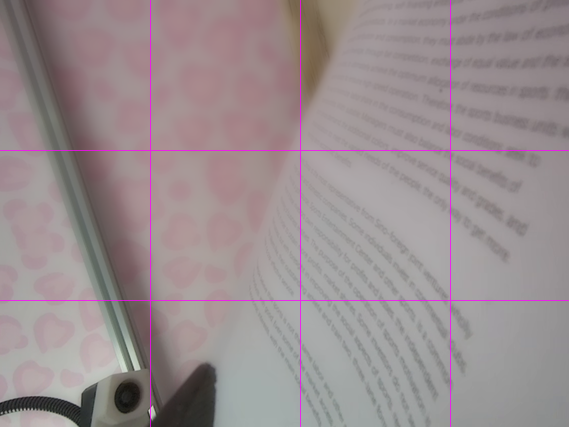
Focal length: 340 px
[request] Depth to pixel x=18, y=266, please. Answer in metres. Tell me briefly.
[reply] Depth: 0.605 m.
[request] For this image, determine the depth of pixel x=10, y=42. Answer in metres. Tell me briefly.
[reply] It's 0.516 m away.
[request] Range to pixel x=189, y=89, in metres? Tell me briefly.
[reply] 0.574 m, roughly.
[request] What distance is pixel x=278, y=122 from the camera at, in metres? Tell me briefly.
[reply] Somewhere near 0.590 m.
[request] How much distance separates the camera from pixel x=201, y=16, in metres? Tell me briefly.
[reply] Roughly 0.556 m.
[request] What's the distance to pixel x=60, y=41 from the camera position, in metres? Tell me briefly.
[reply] 0.552 m or so.
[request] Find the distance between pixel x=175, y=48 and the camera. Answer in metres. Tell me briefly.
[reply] Roughly 0.562 m.
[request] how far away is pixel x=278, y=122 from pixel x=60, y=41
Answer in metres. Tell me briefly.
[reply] The distance is about 0.350 m.
